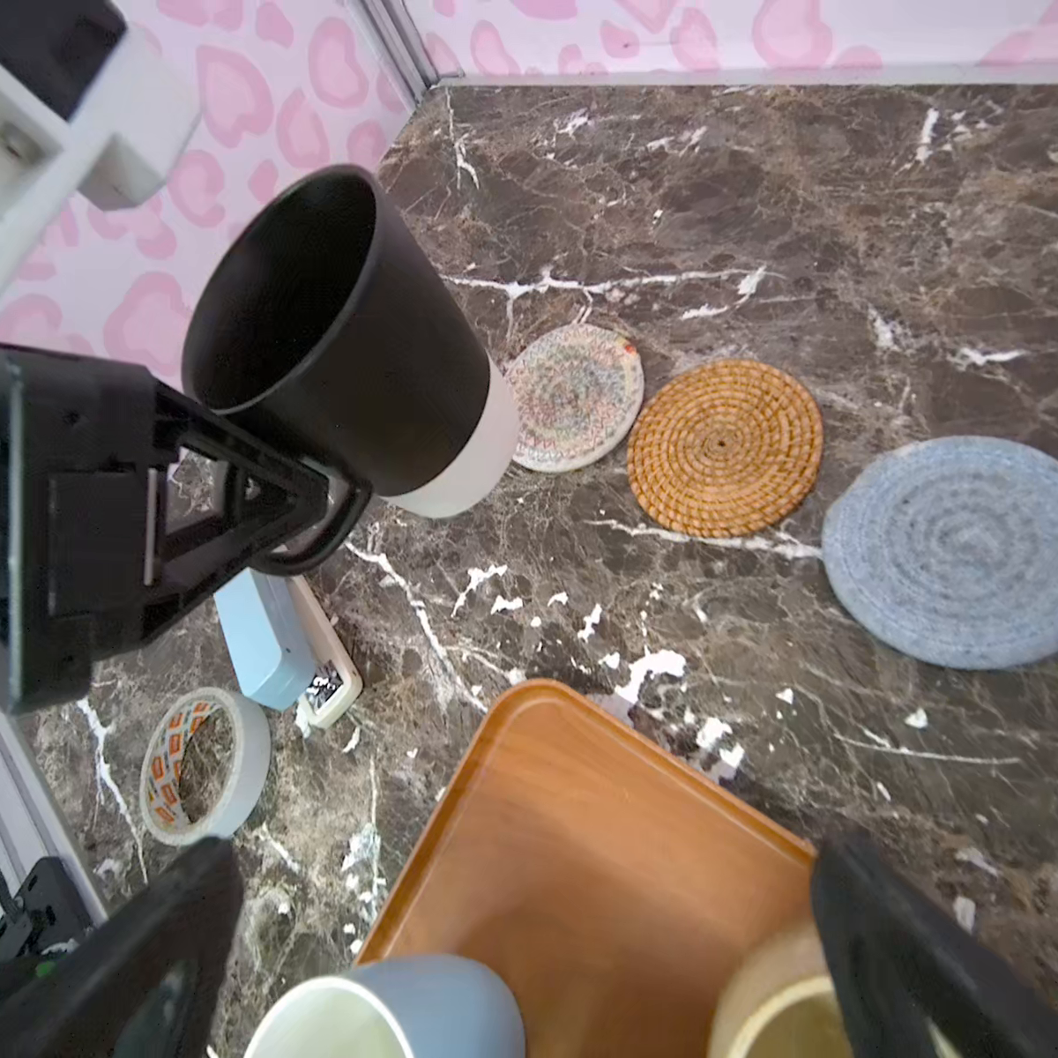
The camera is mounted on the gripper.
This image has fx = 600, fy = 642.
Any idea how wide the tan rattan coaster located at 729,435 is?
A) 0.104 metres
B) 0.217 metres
A

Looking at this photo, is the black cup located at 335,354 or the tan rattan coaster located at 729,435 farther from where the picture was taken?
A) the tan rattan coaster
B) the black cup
A

